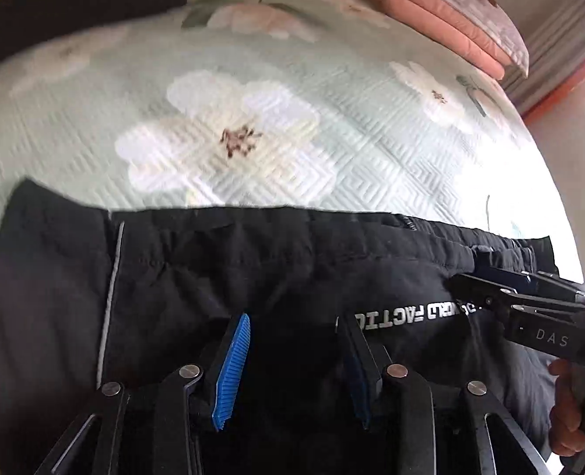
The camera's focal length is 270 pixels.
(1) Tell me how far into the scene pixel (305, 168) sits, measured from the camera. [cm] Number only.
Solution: 23.6
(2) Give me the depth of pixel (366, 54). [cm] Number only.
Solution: 39.2
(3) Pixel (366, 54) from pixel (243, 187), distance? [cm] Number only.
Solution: 38.2
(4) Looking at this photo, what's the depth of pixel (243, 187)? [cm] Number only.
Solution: 21.2
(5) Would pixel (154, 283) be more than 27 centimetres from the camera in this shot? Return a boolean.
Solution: False
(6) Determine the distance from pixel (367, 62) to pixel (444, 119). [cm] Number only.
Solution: 16.3
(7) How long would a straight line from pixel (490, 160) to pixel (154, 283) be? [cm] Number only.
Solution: 52.1
